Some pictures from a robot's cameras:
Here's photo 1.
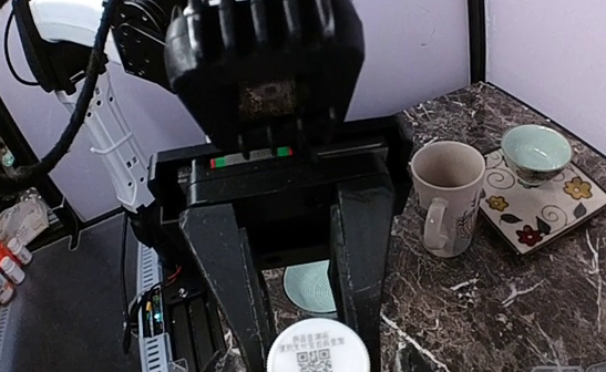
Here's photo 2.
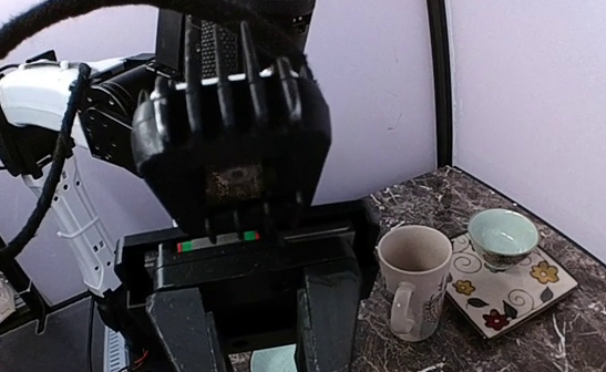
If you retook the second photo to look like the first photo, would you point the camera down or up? down
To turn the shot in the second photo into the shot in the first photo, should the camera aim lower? yes
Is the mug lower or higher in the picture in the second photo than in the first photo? lower
